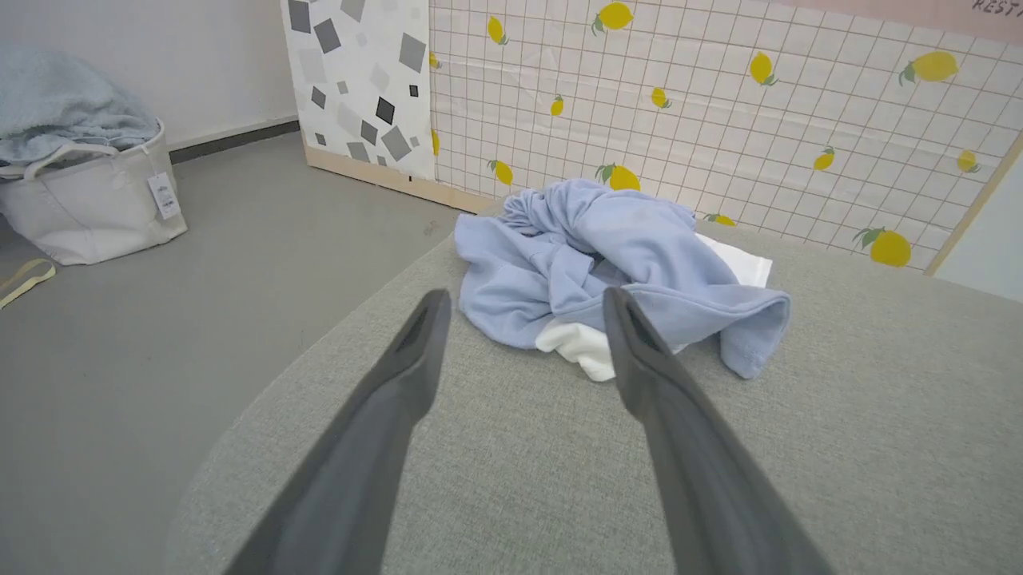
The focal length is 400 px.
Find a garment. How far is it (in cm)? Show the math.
Pixel: (607, 263)
Edges: (455, 242), (785, 332)
Size in the image = sqrt((785 - 455)^2 + (332 - 242)^2) = 342 px
Physical size: about 23.6 cm
Depth = focal length * physical size / size in the image = 400 * 23.6 / 342 = 27.6 cm
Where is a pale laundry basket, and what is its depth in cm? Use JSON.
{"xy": [89, 200], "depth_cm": 78.9}
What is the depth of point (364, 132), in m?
1.159
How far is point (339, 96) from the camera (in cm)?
113.1
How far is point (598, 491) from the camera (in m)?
0.191
